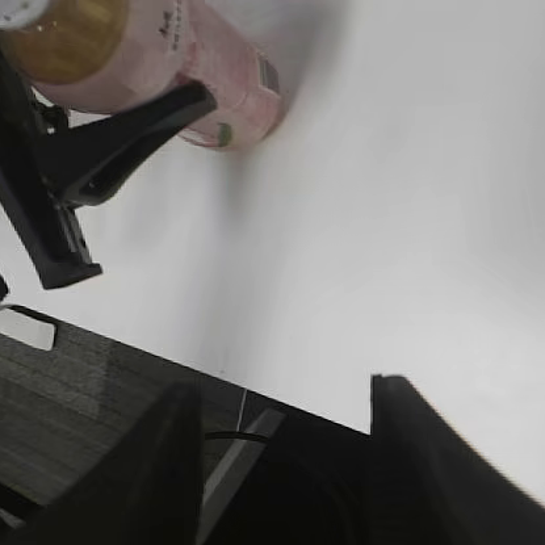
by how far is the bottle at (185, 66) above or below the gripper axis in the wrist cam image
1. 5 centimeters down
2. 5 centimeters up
2
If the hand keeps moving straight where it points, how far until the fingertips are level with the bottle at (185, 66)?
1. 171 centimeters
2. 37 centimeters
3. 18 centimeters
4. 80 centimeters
3
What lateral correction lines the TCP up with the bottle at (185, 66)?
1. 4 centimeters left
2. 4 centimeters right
1
